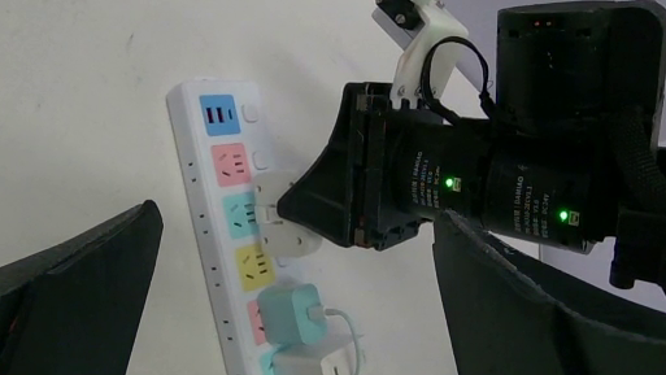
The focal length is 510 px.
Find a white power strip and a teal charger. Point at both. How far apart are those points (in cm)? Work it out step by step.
White power strip: pixel (222, 136), depth: about 41.2 cm
Teal charger: pixel (283, 305), depth: about 37.8 cm
Difference in the image plane: about 13.7 cm
Depth difference = 41.2 - 37.8 = 3.4 cm
Straight-line distance = sqrt(difference in the image plane^2 + depth difference^2) = sqrt(13.7^2 + 3.4^2) = 14.1 cm
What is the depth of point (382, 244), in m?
0.307
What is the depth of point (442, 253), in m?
0.142
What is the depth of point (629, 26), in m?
0.208
